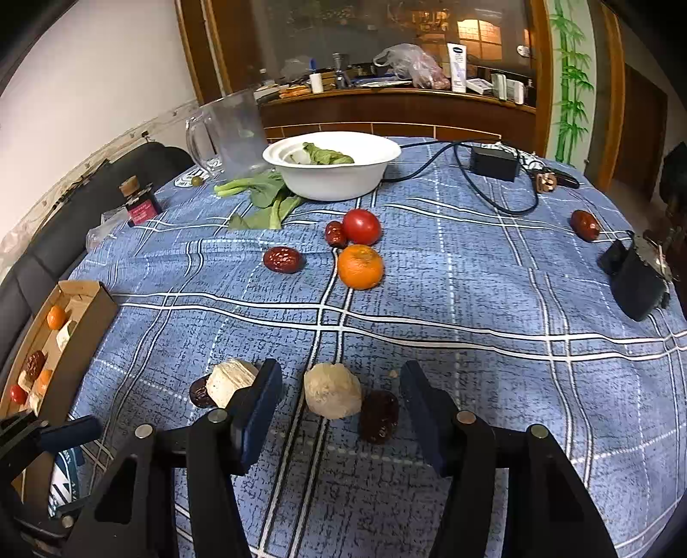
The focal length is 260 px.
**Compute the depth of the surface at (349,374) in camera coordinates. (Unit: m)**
Estimated at 0.122 metres.

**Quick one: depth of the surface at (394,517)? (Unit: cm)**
8.8 centimetres, roughly.

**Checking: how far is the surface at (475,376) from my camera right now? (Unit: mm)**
I'd say 129 millimetres.

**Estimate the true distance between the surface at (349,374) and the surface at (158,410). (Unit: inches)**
They're about 5.3 inches apart.

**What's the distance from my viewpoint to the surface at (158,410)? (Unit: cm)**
The surface at (158,410) sits about 13.6 centimetres away.

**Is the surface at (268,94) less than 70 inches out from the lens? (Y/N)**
Y

